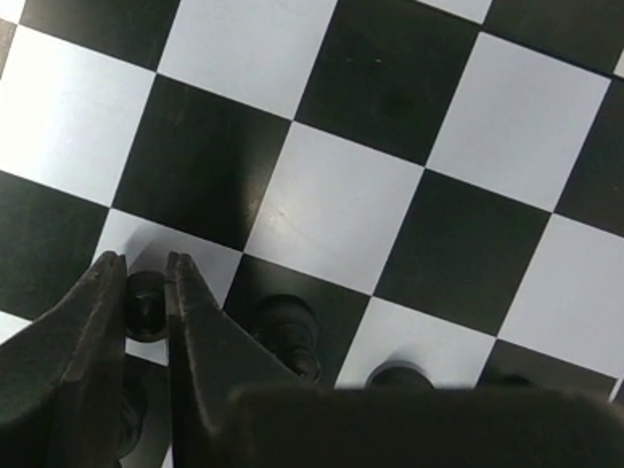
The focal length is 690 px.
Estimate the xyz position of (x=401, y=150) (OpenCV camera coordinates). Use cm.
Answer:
(1.9, -1.9, 15.9)

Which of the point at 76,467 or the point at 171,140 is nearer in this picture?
the point at 76,467

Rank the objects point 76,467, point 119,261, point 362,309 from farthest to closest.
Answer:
point 362,309 → point 119,261 → point 76,467

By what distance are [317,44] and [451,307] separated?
0.068 m

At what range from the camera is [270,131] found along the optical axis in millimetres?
153

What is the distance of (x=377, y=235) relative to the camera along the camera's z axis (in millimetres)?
163

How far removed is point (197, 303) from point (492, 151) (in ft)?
0.273

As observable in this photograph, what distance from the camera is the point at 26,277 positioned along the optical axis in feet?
0.492

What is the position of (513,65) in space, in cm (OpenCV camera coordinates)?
(4.3, -3.7, 16.0)

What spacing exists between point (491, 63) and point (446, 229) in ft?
0.124

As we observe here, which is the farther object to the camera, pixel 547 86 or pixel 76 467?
pixel 547 86

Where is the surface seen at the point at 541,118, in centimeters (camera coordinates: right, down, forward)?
(5.0, -2.6, 16.4)

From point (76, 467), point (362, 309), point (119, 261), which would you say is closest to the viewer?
point (76, 467)

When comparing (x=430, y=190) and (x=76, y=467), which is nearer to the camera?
(x=76, y=467)

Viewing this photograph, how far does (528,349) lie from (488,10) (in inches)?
3.11

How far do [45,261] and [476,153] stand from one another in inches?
3.93

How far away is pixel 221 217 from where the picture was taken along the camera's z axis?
15.5 cm

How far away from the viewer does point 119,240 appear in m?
0.152

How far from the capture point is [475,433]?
0.035m

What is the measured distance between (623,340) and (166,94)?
12.1 cm

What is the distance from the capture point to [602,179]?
0.170 m

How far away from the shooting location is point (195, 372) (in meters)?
0.084

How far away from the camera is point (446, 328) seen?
0.564ft
